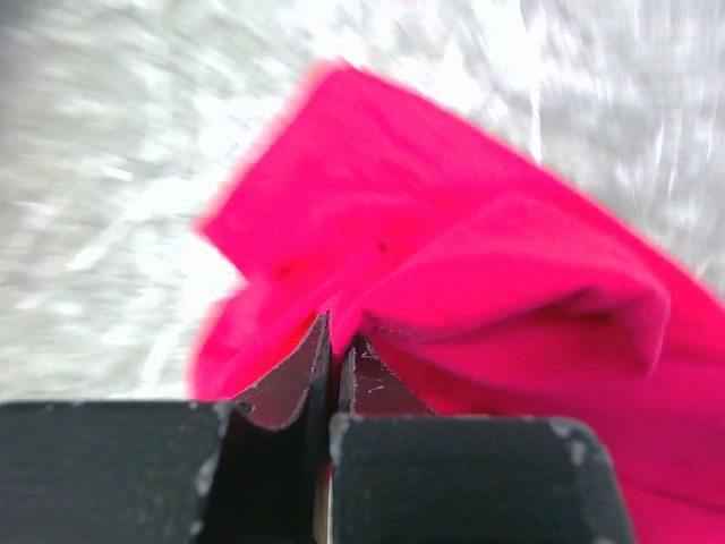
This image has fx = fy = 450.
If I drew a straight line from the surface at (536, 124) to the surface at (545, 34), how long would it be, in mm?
54 mm

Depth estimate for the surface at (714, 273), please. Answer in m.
0.228 m

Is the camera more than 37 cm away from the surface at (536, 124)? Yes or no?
no

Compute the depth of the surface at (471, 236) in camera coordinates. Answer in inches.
8.0 in

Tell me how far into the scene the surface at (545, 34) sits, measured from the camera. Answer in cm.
25.3 cm

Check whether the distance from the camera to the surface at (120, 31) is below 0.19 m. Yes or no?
no

